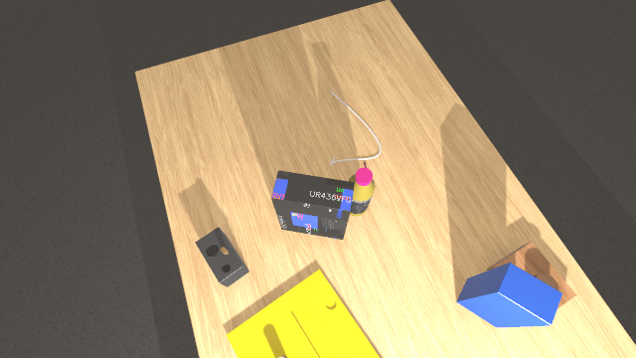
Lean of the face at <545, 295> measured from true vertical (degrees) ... 90
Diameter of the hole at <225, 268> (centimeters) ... 1.7
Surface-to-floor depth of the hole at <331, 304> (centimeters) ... 0.4
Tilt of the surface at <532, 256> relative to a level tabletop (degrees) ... 0
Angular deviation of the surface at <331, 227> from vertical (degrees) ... 0
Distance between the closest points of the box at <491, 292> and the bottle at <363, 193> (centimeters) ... 23.5
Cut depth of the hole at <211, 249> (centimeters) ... 1.3
